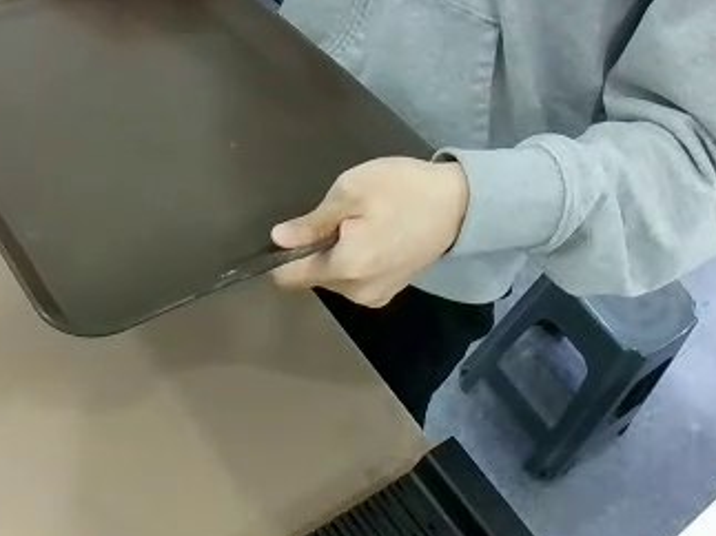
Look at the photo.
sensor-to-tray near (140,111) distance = 22.0 in
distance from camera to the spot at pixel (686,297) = 59.1 in
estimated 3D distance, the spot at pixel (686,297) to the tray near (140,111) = 49.4 in
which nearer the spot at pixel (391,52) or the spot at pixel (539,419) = the spot at pixel (391,52)
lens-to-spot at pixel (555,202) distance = 19.8 in
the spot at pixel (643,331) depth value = 55.8 in
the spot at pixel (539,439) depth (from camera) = 64.7 in
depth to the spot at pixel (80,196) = 19.3 in
